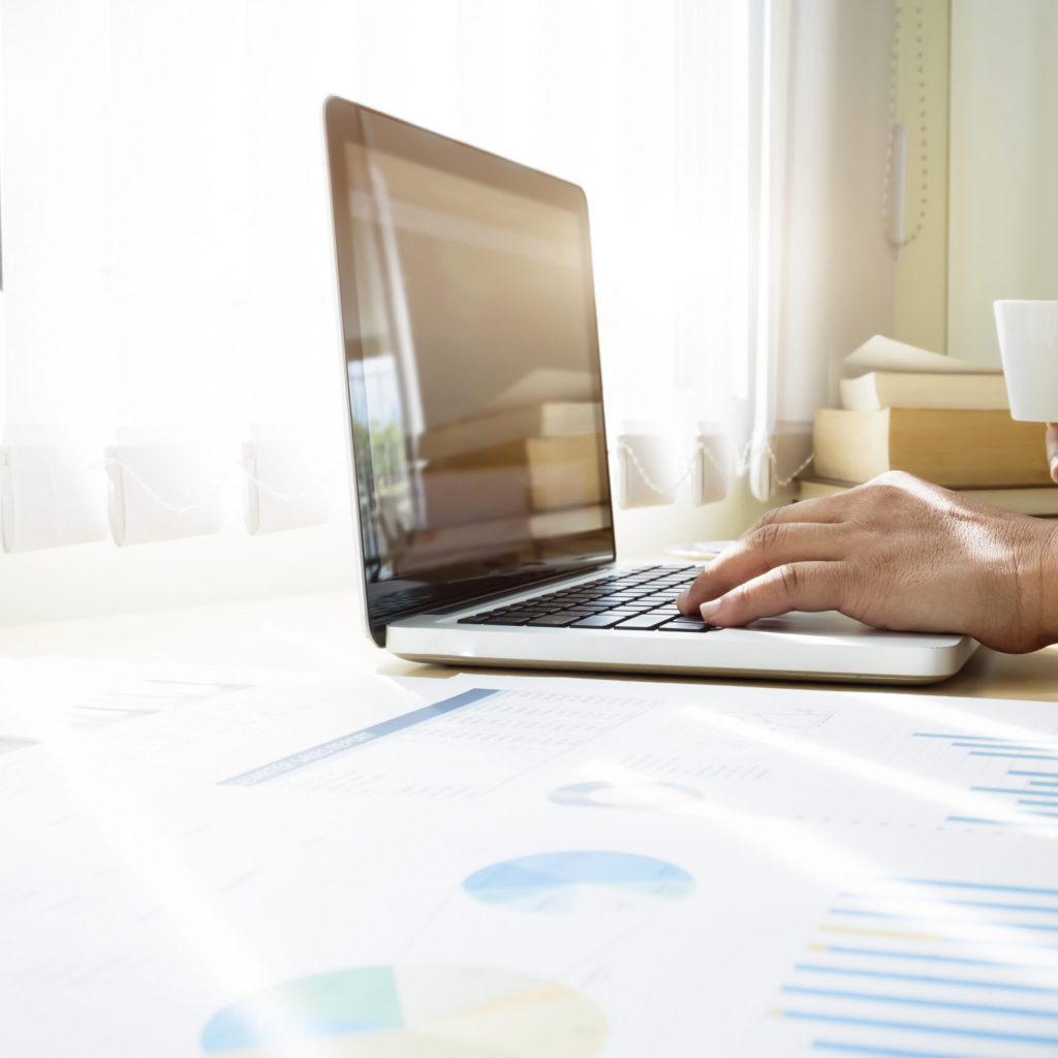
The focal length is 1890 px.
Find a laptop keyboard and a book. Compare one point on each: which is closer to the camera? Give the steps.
Laptop keyboard: pixel (607, 604), depth ≈ 79.2 cm
Book: pixel (929, 445), depth ≈ 127.6 cm
Depths: 79.2 < 127.6
Closer to the camera: laptop keyboard
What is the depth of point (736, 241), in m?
1.375
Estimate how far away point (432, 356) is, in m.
0.821
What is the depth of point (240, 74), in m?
0.904
